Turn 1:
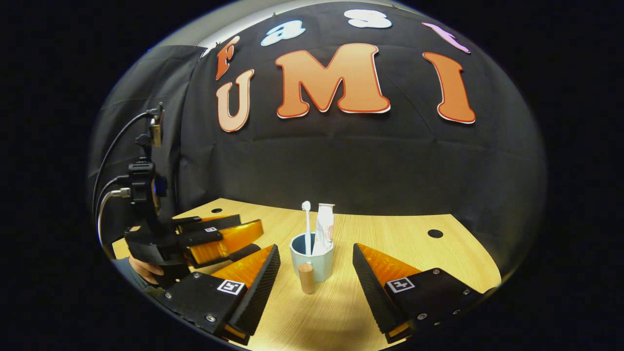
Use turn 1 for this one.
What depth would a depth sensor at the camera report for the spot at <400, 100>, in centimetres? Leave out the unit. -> 33.9
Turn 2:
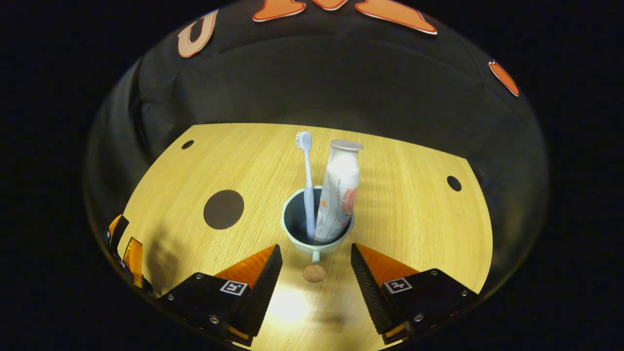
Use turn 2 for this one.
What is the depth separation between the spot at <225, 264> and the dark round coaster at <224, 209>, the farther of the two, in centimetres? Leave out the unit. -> 6.2
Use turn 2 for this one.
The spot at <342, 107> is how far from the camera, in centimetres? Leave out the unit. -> 32.7
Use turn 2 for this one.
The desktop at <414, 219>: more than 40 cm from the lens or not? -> Nope
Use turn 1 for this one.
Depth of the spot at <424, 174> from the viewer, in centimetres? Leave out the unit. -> 39.3
